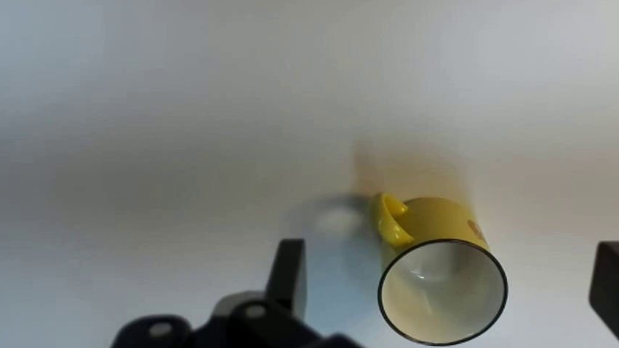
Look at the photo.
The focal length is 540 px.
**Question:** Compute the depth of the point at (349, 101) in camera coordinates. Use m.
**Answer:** Roughly 0.426 m from the viewpoint.

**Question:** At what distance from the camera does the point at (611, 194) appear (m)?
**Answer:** 0.433 m, roughly.

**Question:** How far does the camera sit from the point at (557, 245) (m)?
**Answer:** It's roughly 0.458 m from the lens.

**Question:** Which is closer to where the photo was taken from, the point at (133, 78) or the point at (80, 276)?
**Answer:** The point at (133, 78) is nearer.

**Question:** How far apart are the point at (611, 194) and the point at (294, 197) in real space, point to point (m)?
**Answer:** About 0.268 m.

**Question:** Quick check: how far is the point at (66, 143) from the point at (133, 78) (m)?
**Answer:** The distance is about 0.087 m.

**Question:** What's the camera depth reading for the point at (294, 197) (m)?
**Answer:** Around 0.465 m.

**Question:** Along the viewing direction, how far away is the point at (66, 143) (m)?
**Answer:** About 0.468 m from the camera.

